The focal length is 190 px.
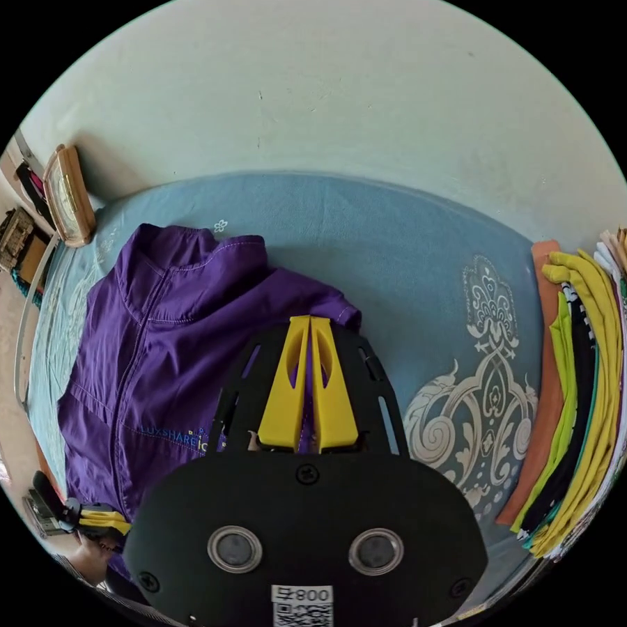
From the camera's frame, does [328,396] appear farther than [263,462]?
Yes

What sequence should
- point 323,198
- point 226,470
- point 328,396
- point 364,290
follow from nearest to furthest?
1. point 226,470
2. point 328,396
3. point 364,290
4. point 323,198

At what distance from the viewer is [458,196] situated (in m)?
0.217

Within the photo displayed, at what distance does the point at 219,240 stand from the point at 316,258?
0.396ft

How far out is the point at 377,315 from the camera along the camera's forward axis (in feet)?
0.562

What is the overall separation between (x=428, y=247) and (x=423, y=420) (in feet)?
0.584

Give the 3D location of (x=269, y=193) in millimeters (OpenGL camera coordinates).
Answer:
(-57, 159, -227)

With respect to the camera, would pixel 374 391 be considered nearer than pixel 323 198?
Yes

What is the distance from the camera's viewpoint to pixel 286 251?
19.6cm

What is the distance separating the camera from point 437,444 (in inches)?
5.14

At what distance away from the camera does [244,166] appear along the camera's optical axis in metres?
0.259

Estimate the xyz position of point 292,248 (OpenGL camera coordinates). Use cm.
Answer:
(-2.2, 6.8, -19.7)

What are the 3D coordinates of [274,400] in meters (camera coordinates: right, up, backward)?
(-0.015, -0.033, -0.068)

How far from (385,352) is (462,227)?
20.7 centimetres

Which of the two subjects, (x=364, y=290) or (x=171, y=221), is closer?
(x=364, y=290)

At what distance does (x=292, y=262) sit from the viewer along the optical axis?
19.1 cm

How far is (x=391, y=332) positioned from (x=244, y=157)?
0.336 m

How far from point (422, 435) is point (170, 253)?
1.116 feet

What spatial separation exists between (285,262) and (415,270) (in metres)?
0.134

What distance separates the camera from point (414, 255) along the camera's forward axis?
0.189 metres

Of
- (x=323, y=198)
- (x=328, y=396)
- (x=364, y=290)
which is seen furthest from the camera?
(x=323, y=198)

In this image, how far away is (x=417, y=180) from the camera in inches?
8.77

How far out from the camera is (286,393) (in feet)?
0.234
